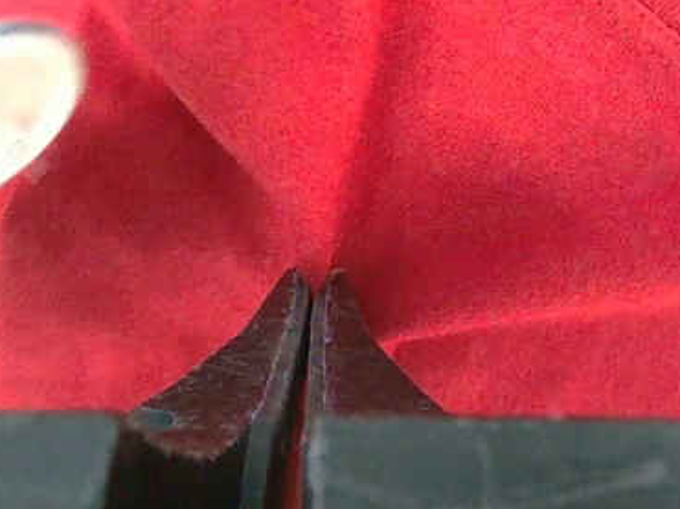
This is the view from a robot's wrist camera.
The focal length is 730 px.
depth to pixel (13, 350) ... 182 millimetres
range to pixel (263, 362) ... 97 millimetres
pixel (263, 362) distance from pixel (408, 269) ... 53 millimetres
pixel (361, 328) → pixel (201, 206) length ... 56 millimetres
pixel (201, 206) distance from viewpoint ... 152 millimetres
